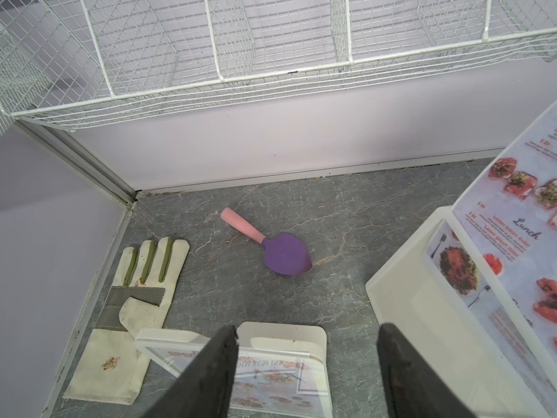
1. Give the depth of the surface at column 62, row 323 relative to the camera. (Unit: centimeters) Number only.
49.3
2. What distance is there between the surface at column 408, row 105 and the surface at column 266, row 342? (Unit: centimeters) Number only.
44.2
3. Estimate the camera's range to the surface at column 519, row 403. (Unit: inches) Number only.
6.0
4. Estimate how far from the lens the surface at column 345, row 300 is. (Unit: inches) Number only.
15.2
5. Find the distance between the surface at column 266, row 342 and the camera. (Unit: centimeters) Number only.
19.1
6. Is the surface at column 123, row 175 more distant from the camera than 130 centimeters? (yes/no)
no
